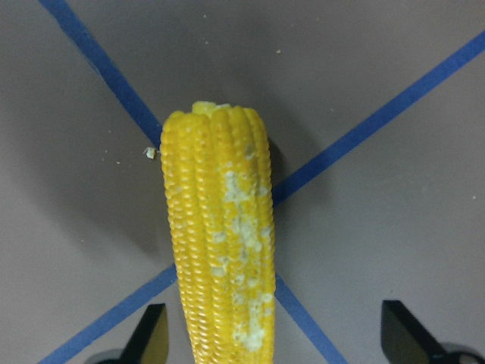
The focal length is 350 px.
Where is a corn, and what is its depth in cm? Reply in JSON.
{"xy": [220, 242], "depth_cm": 15.7}
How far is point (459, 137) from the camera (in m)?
0.212
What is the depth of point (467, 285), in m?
0.232
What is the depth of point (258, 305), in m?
0.170
